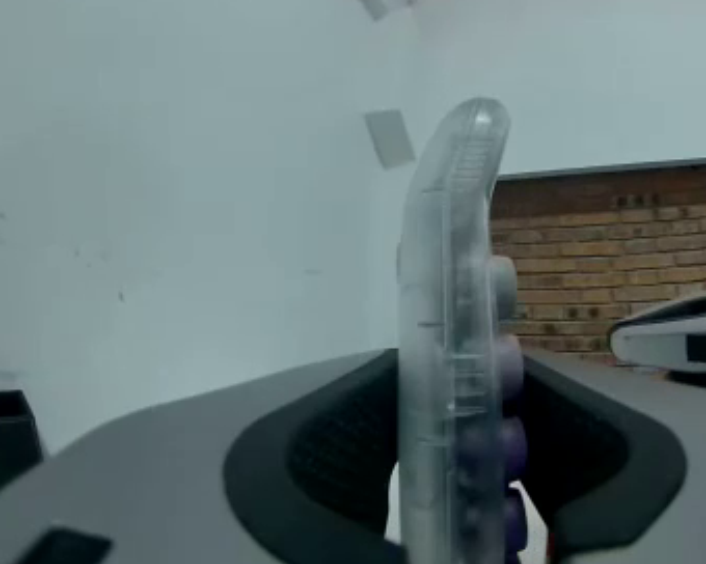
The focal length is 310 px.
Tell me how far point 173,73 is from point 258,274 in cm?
48.0

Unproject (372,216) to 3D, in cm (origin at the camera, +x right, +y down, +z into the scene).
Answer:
(7.0, -25.0, 121.0)

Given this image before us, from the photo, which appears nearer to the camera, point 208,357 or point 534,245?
point 208,357

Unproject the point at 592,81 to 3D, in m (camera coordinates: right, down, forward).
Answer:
(0.893, -0.748, 0.794)

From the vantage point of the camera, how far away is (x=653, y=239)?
0.843 m

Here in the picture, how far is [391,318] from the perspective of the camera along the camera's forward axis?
1.239 metres

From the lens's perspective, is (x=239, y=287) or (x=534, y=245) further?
(x=534, y=245)

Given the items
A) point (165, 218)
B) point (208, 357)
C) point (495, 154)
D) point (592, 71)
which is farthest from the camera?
point (592, 71)

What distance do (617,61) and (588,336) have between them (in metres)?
1.148

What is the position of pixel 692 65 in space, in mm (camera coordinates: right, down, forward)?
(1282, -788, 545)

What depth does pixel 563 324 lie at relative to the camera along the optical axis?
3.512 ft

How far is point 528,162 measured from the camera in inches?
38.59

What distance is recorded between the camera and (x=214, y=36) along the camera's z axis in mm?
588

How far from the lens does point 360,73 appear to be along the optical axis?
1061 millimetres

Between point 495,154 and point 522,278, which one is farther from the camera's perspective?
point 522,278

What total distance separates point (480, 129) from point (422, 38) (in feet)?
5.134

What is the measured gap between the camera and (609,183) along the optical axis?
0.919 meters

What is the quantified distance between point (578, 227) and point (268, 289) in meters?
1.117

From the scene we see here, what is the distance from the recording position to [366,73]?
1.093m

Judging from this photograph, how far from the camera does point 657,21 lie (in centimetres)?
58.2

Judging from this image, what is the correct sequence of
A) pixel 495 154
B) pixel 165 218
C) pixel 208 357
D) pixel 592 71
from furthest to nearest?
pixel 592 71, pixel 208 357, pixel 165 218, pixel 495 154

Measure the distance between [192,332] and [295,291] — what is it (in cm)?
30.8
